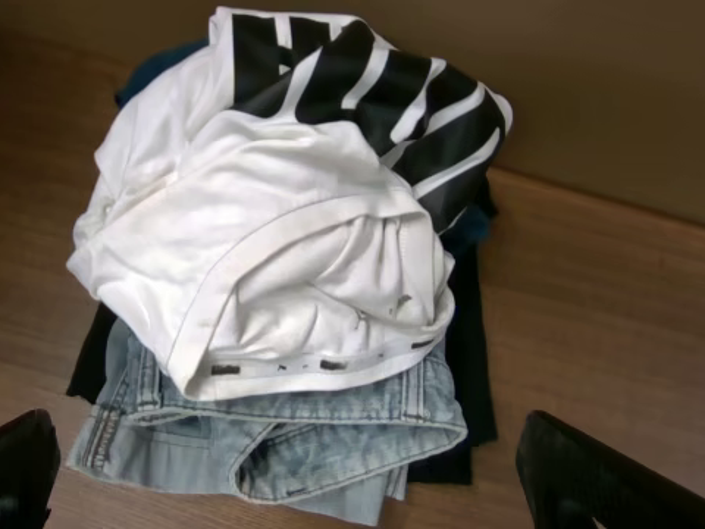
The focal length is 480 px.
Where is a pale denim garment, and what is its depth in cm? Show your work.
Location: (312, 450)
Endpoints: (92, 411), (462, 438)
Span in the image = sqrt((462 - 92)^2 + (438 - 411)^2) = 371 px
Actual span ≈ 21.2 cm
Distance from the camera = focal length * actual span / span in the image = 480 * 21.2 / 371 = 27.4 cm
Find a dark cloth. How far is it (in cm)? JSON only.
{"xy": [445, 468], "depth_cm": 31.5}
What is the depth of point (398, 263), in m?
0.250
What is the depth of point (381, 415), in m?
0.264
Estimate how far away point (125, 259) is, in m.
0.235
